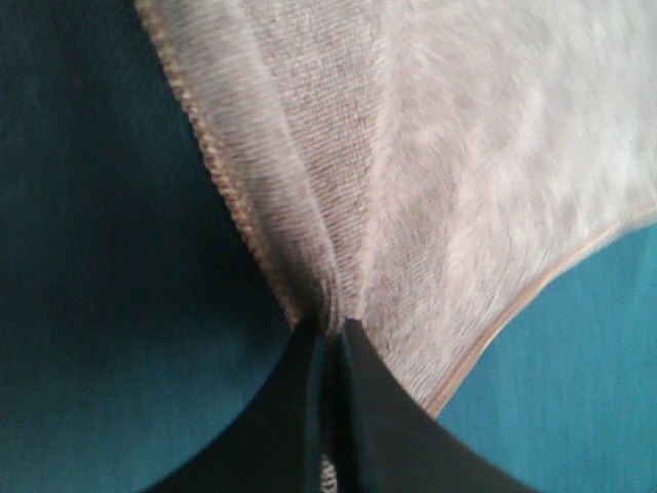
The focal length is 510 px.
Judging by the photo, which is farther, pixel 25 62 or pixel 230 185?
pixel 230 185

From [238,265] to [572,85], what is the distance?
0.485 feet

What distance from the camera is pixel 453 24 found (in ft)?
0.505

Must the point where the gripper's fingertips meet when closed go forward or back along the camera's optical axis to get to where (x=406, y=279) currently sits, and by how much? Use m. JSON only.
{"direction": "forward", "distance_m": 0.039}

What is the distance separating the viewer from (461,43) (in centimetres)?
15.7

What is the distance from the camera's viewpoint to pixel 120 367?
11.2 cm

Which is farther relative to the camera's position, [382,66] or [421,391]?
[421,391]

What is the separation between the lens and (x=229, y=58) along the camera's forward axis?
4.57 inches

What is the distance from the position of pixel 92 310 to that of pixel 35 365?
0.014 meters

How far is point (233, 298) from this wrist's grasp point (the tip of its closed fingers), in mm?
27

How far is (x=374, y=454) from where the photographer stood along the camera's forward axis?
0.219 feet

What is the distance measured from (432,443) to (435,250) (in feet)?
0.328

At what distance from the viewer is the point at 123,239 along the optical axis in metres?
0.108

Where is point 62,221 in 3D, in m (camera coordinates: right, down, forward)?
(-0.052, -0.001, 0.100)

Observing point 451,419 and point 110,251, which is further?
point 451,419

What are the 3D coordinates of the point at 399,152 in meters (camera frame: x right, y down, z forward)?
(0.022, -0.021, 0.150)

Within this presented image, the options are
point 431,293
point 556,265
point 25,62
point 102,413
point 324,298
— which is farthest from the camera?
point 556,265

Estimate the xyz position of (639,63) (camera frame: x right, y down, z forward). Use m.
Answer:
(0.134, -0.069, 0.220)

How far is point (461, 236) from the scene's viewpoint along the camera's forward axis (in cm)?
17.2

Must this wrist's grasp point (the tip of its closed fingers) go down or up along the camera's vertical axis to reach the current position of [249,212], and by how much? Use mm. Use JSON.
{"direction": "up", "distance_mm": 35}

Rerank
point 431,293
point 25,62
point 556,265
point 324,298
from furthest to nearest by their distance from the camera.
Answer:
point 556,265 → point 431,293 → point 324,298 → point 25,62

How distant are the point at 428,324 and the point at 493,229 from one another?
0.042 m

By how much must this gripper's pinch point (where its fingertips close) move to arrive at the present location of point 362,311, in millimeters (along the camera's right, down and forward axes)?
(11, -6, 29)

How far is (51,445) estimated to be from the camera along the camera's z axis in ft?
0.351

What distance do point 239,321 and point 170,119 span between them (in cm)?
5.2

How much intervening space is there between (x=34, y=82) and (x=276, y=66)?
53 millimetres

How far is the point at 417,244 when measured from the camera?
0.160m
